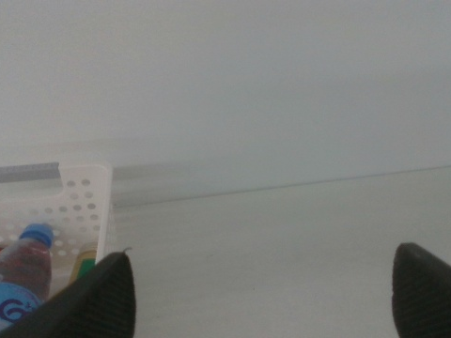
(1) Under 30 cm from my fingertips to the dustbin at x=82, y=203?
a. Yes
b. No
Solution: b. No
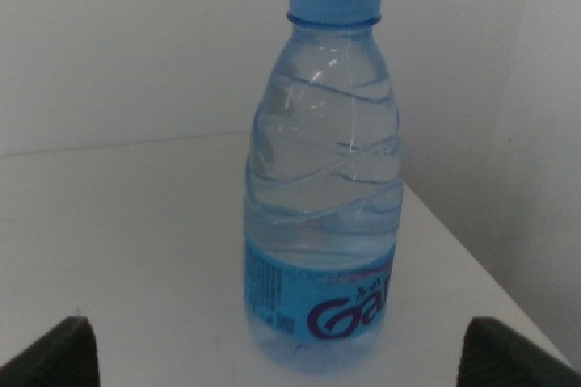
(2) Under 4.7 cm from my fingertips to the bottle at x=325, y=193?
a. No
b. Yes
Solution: a. No
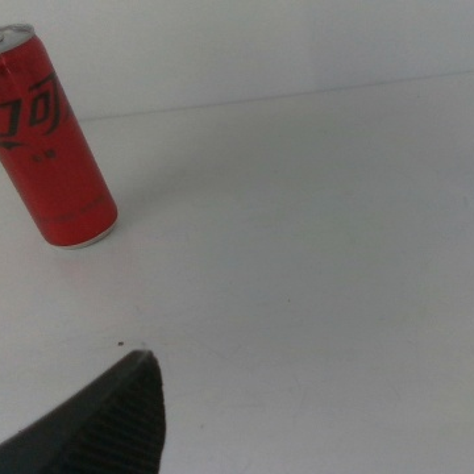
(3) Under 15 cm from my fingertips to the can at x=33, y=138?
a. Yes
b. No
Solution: b. No
